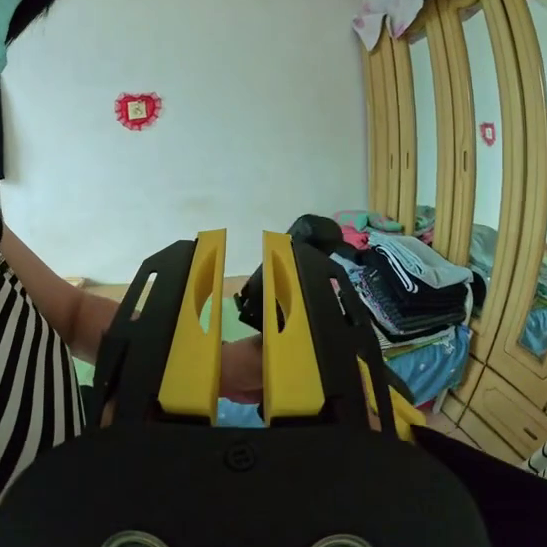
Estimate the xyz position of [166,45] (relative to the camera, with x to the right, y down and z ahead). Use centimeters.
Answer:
(-96.5, -213.5, 194.6)

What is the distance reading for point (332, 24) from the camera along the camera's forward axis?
87.01 inches

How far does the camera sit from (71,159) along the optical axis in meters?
2.062

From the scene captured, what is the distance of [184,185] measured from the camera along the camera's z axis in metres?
2.424

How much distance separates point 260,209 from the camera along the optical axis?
266.3 centimetres

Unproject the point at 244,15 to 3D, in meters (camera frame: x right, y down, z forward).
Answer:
(-0.212, -2.510, 2.000)

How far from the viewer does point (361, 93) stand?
100.09 inches

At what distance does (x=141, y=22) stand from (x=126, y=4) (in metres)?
0.301

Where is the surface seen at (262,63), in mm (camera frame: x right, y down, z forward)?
(-58, -2010, 2223)

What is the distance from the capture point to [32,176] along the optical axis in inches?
78.18

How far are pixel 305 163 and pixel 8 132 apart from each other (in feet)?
10.260

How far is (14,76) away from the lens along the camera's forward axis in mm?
1573

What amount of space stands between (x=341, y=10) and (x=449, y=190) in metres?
2.304

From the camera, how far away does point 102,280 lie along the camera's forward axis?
246.5 cm

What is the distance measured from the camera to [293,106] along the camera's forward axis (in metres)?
2.434

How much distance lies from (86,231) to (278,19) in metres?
2.893

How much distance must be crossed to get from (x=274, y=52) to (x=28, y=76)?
2.565 metres

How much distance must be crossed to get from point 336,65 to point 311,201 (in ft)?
4.887
